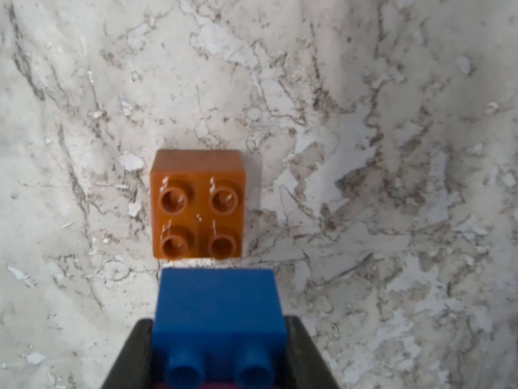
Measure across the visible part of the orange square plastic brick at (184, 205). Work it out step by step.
Real size ≈ 3.1 cm
Endpoints: (151, 205), (245, 205)
Apparent size = 245 − 151 = 94 px
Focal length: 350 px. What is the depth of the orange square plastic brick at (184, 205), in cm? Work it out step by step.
Distance from the camera = focal length × real size / apparent size = 350 × 3.1 / 94 = 11.5 cm
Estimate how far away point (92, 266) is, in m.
0.15
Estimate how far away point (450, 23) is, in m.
0.12
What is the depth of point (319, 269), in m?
0.15
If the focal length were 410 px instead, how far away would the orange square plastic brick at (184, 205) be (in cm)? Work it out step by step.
Distance from the camera = focal length × real size / apparent size = 410 × 3.1 / 94 = 13.5 cm
